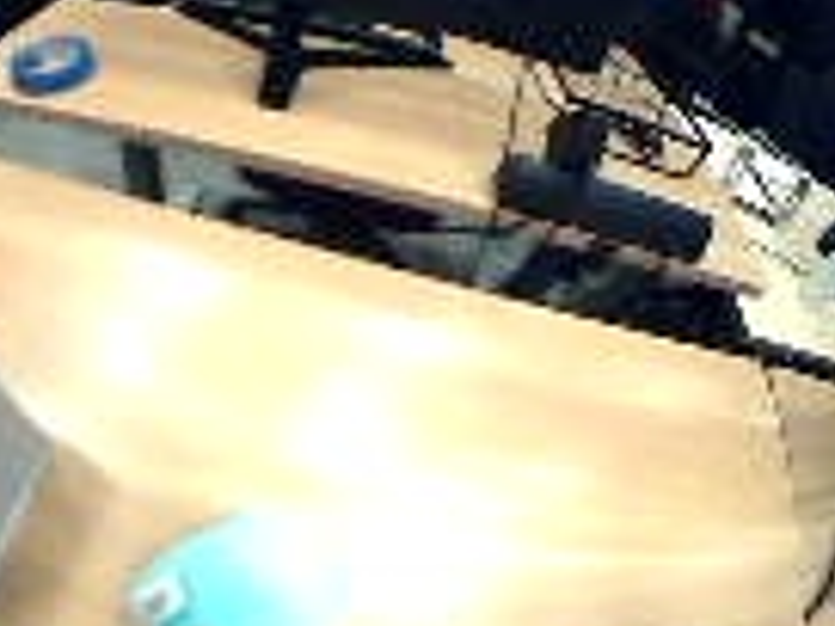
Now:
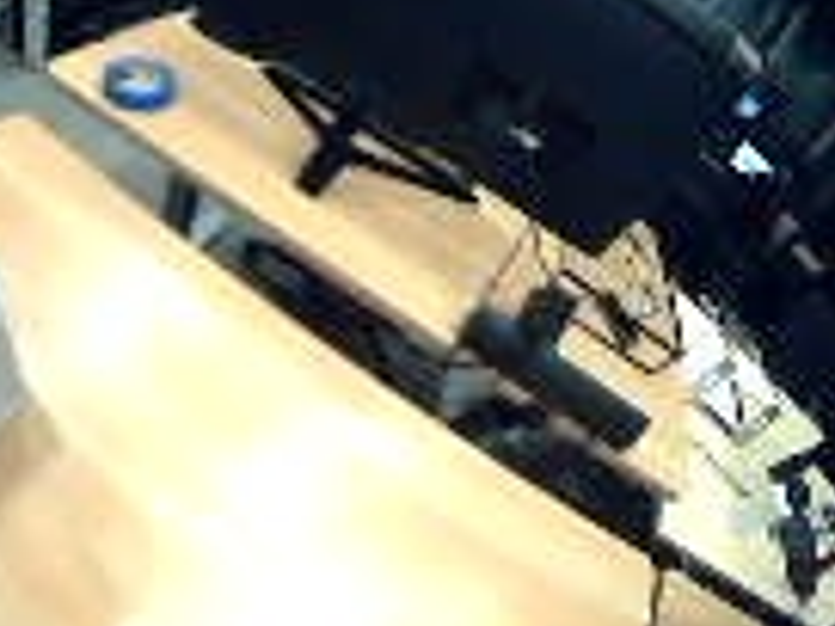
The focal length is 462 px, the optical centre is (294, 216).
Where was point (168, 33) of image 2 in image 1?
[67, 8]
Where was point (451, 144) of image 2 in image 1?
[403, 13]
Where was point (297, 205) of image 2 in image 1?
[270, 123]
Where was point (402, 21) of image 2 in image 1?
out of view
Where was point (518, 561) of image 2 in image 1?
[641, 409]
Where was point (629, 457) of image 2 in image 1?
[704, 265]
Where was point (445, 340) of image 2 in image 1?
[482, 206]
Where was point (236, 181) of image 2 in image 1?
[195, 123]
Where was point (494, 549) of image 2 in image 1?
[613, 406]
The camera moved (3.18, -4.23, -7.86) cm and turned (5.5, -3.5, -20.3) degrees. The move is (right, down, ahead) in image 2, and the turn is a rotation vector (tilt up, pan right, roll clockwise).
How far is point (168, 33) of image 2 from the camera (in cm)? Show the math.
Match in image 1: (67, 8)
Lens distortion: too large to triangulate
Depth ≈ 88.0 cm
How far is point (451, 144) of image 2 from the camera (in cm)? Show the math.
Match in image 1: (403, 13)
Lens distortion: too large to triangulate
Depth ≈ 62.5 cm
